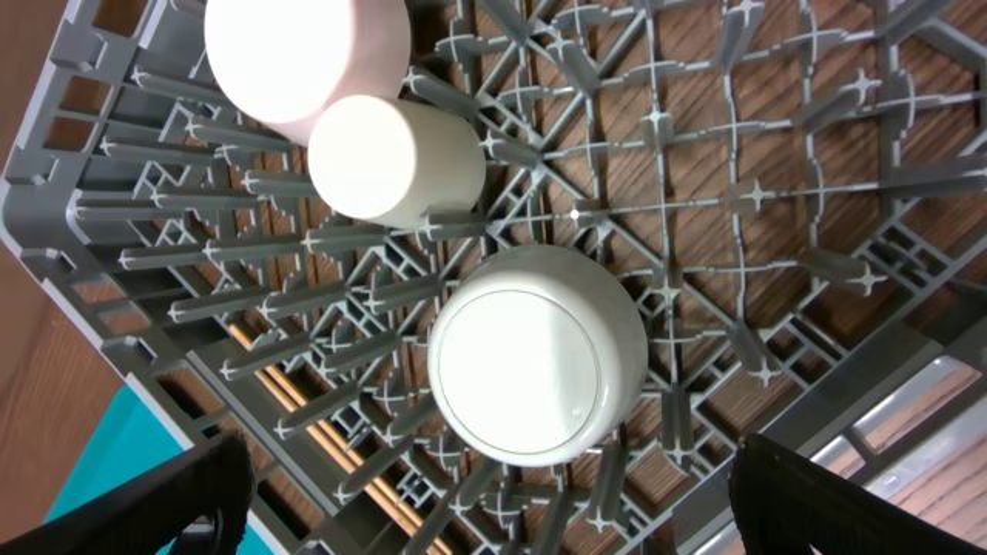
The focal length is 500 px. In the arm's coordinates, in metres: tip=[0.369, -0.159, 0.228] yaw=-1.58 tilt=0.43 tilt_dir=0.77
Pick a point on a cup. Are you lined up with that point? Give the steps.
Cup: at (392, 154)
Going straight down, the gripper lands at: (585, 313)
Gap right in the picture ≈ -0.087 m
Gap up in the picture ≈ 0.071 m
Picture right, in the arm's axes = (cos(yaw), sin(yaw)) = (cos(-1.58), sin(-1.58)) = (-0.009, -1.000)
Picture up, in the arm's axes = (-sin(yaw), cos(yaw)) = (1.000, -0.009)
Move = gap right · picture right + gap up · picture up = -0.087 · (-0.009, -1.000) + 0.071 · (1.000, -0.009) = (0.072, 0.086) m
Goal = tip + move = (0.369, -0.159) + (0.072, 0.086) = (0.441, -0.073) m
Length of the move = √(0.072² + 0.086²) = 0.112 m
Lined up (within 0.02 m)? 0.112 ≥ 0.02, so no
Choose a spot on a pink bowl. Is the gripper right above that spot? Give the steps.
Pink bowl: at (301, 56)
Going straight down, the gripper lands at: (585, 313)
Gap right in the picture ≈ -0.149 m
Gap up in the picture ≈ 0.126 m
Picture right, in the arm's axes = (cos(yaw), sin(yaw)) = (cos(-1.58), sin(-1.58)) = (-0.009, -1.000)
Picture up, in the arm's axes = (-sin(yaw), cos(yaw)) = (1.000, -0.009)
Move = gap right · picture right + gap up · picture up = -0.149 · (-0.009, -1.000) + 0.126 · (1.000, -0.009) = (0.127, 0.148) m
Goal = tip + move = (0.369, -0.159) + (0.127, 0.148) = (0.496, -0.011) m
Length of the move = √(0.127² + 0.148²) = 0.195 m
Lined up (within 0.02 m)? 0.195 ≥ 0.02, so no
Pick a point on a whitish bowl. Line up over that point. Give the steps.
Whitish bowl: at (531, 355)
Going straight down, the gripper lands at: (585, 313)
Gap right in the picture ≈ -0.025 m
Gap up in the picture ≈ -0.021 m
Picture right, in the arm's axes = (cos(yaw), sin(yaw)) = (cos(-1.58), sin(-1.58)) = (-0.009, -1.000)
Picture up, in the arm's axes = (-sin(yaw), cos(yaw)) = (1.000, -0.009)
Move = gap right · picture right + gap up · picture up = -0.025 · (-0.009, -1.000) + (-0.021) · (1.000, -0.009) = (-0.021, 0.025) m
Goal = tip + move = (0.369, -0.159) + (-0.021, 0.025) = (0.348, -0.134) m
Length of the move = √((-0.021)² + 0.025²) = 0.033 m
Lined up before moving (within 0.02 m)? 0.033 ≥ 0.02, so no
